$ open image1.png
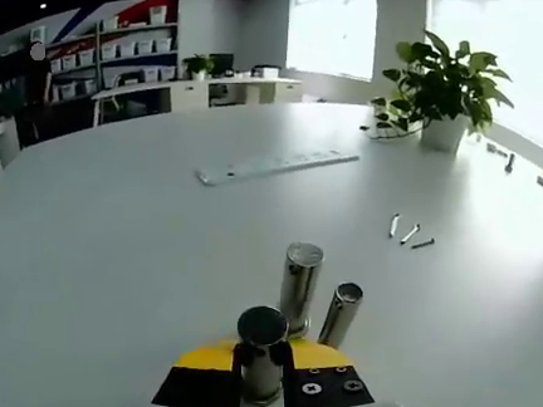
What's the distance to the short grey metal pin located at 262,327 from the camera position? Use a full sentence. The short grey metal pin located at 262,327 lies at roughly 97 mm from the camera.
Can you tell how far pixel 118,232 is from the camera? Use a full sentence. Looking through the camera, pixel 118,232 is about 236 mm away.
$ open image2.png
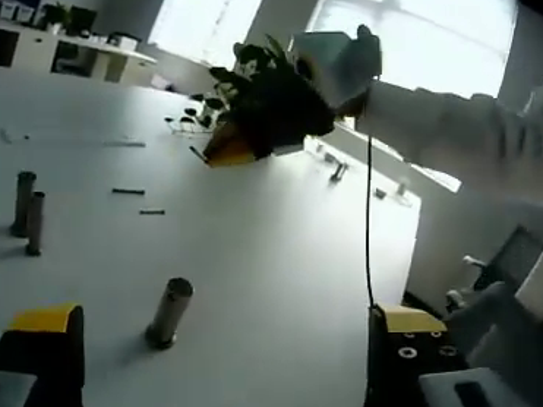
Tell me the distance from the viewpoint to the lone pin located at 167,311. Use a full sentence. The lone pin located at 167,311 lies at roughly 208 mm from the camera.
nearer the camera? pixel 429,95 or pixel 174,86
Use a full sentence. Of pixel 429,95 and pixel 174,86, the camera is closer to pixel 429,95.
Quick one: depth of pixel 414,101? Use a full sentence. The depth at pixel 414,101 is 296 mm.
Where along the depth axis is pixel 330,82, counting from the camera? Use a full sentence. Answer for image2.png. Pixel 330,82 lies at roughly 248 mm from the camera.
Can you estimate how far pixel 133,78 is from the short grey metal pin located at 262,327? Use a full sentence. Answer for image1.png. As the crow flies, the short grey metal pin located at 262,327 to pixel 133,78 is 5498 mm.
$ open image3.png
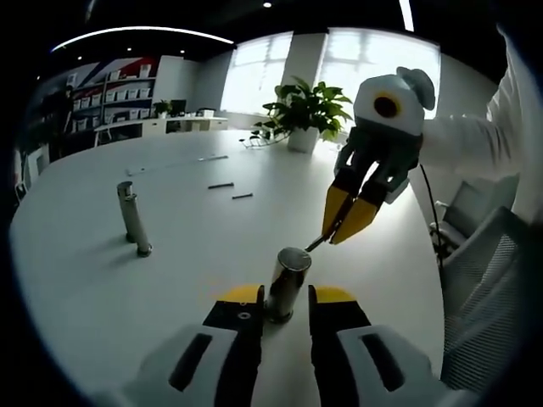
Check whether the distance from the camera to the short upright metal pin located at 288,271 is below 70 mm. No
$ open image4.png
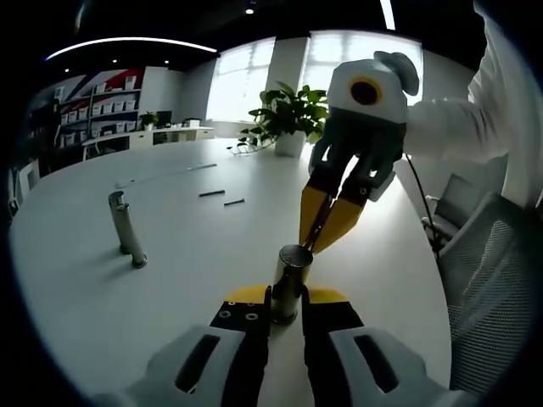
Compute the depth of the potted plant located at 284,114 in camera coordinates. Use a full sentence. In this image, the depth of the potted plant located at 284,114 is roughly 711 mm.
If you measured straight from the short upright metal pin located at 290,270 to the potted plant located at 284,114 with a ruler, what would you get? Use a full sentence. From the short upright metal pin located at 290,270 to the potted plant located at 284,114 it is 756 mm.
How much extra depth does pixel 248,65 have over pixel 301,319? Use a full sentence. In this image, pixel 248,65 is behind pixel 301,319 by roughly 2668 mm.
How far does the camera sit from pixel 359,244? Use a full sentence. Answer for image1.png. From where the picture was taken, pixel 359,244 is about 249 mm away.
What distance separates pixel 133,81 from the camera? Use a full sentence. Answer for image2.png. Seen from the camera, pixel 133,81 lies at a depth of 2999 mm.
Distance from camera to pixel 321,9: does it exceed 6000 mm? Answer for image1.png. No
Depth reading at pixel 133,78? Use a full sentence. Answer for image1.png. The camera sees pixel 133,78 at a depth of 4236 mm.
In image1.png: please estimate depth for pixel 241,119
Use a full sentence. The distance between the lens and pixel 241,119 is 695 mm.
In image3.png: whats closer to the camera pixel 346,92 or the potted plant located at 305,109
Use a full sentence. In the comparison between pixel 346,92 and the potted plant located at 305,109, the closer to the camera is the potted plant located at 305,109.
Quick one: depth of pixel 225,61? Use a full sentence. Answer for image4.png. The depth at pixel 225,61 is 3068 mm.
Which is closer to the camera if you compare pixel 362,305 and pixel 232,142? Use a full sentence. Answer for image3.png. In the comparison between pixel 362,305 and pixel 232,142, the closer to the camera is pixel 362,305.
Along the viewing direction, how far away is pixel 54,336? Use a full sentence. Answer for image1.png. The picture puts pixel 54,336 at a depth of 124 mm.
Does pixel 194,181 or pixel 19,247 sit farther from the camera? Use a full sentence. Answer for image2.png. In terms of distance to the camera, between pixel 194,181 and pixel 19,247 the larger belongs to pixel 194,181.
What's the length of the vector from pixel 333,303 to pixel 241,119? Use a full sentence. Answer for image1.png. Pixel 241,119 lies at a distance from pixel 333,303 of about 652 mm.
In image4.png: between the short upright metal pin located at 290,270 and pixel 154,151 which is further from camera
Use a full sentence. Depth comparison of the short upright metal pin located at 290,270 and pixel 154,151: the farther is pixel 154,151.
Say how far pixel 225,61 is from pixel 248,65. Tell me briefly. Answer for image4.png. Straight-line distance, pixel 225,61 to pixel 248,65: 893 mm.
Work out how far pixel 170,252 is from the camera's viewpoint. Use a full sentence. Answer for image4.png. The distance from the camera to pixel 170,252 comes out to 159 mm.
